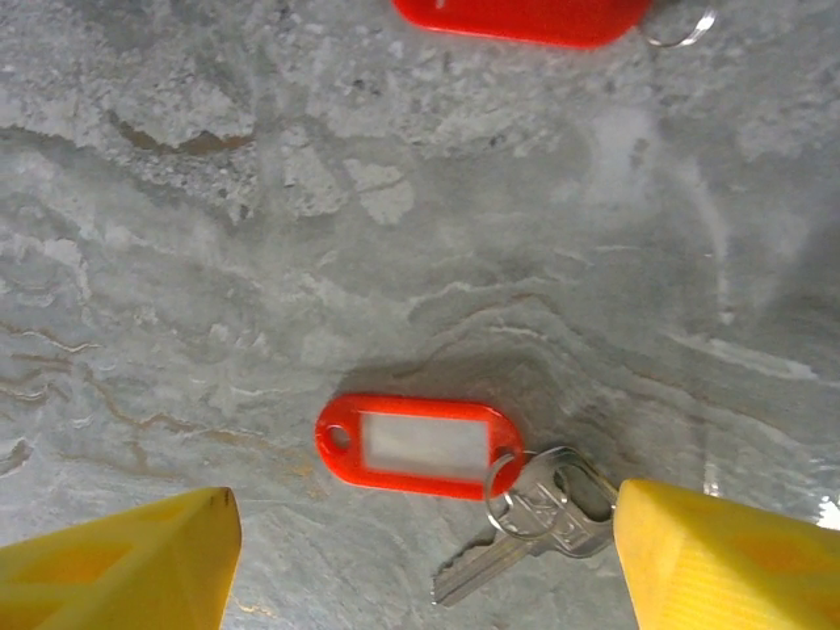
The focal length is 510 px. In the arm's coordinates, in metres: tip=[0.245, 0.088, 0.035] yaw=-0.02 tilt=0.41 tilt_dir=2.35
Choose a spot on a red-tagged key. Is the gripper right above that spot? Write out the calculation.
Red-tagged key: at (418, 446)
Spot straight below the gripper: (456, 458)
Error right in the picture ≈ -0.009 m
Error up in the picture ≈ 0.002 m
Picture right, in the arm's axes = (cos(yaw), sin(yaw)) = (cos(-0.02), sin(-0.02)) = (1.000, -0.020)
Picture up, in the arm's axes = (-sin(yaw), cos(yaw)) = (0.020, 1.000)
Move = error right * picture right + error up * picture up = -0.009 * (1.000, -0.020) + 0.002 * (0.020, 1.000) = (-0.009, 0.002) m
New position = tip + move = (0.245, 0.088) + (-0.009, 0.002) = (0.236, 0.090) m
Length of the move = sqrt((-0.009)^2 + 0.002^2) = 0.009 m
Lined up (within 0.02 m)? 0.009 < 0.02, so yes
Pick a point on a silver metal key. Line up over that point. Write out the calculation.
Silver metal key: at (525, 525)
Spot straight below the gripper: (456, 458)
Error right in the picture ≈ 0.016 m
Error up in the picture ≈ -0.015 m
Picture right, in the arm's axes = (cos(yaw), sin(yaw)) = (cos(-0.02), sin(-0.02)) = (1.000, -0.020)
Picture up, in the arm's axes = (-sin(yaw), cos(yaw)) = (0.020, 1.000)
Move = error right * picture right + error up * picture up = 0.016 * (1.000, -0.020) + (-0.015) * (0.020, 1.000) = (0.016, -0.015) m
New position = tip + move = (0.245, 0.088) + (0.016, -0.015) = (0.261, 0.073) m
Length of the move = sqrt(0.016^2 + (-0.015)^2) = 0.022 m
Lined up before moving (within 0.02 m)? 0.022 >= 0.02, so no
